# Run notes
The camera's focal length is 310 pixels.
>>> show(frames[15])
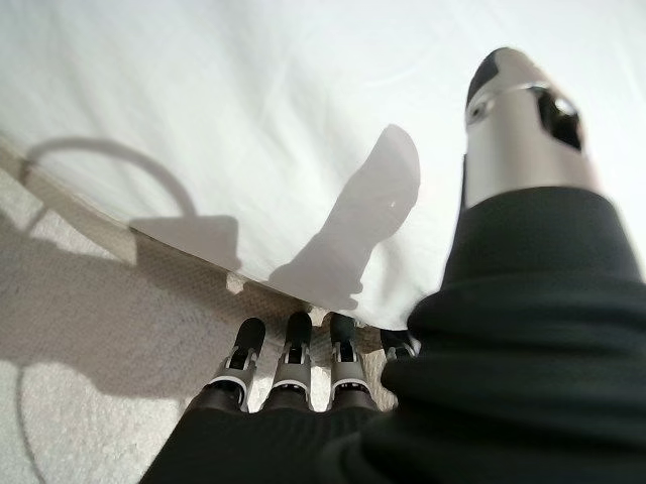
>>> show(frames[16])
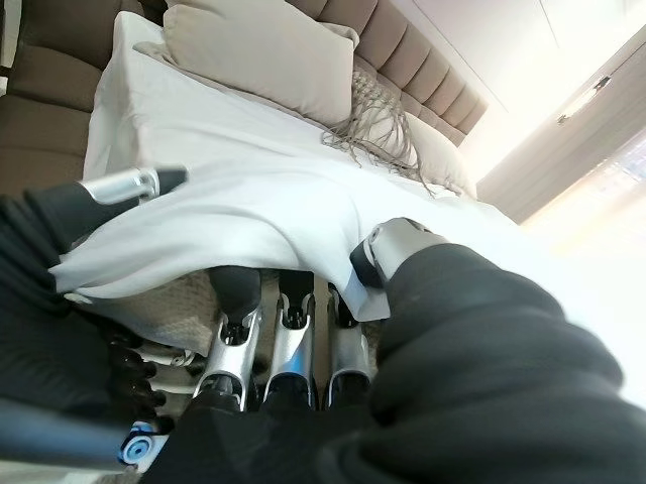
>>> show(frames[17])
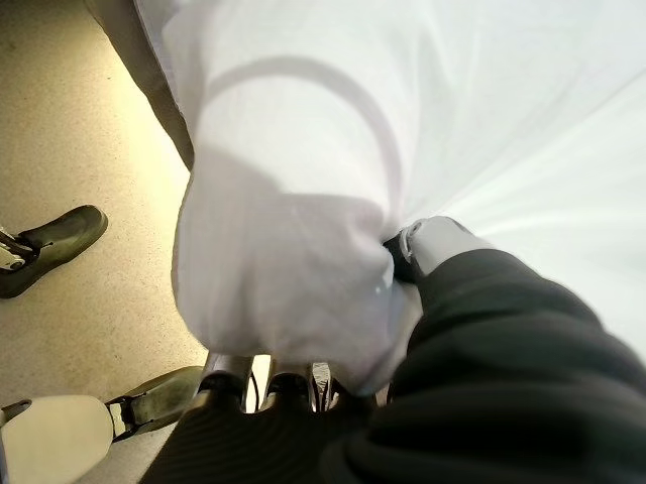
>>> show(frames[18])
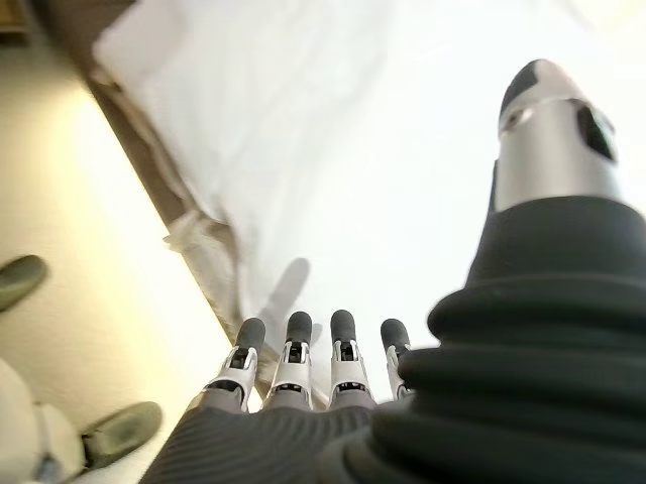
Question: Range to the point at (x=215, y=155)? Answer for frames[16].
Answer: 526 millimetres

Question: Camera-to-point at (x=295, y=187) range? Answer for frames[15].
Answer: 126 millimetres

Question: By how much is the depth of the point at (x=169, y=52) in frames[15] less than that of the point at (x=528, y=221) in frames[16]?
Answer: 2272 millimetres

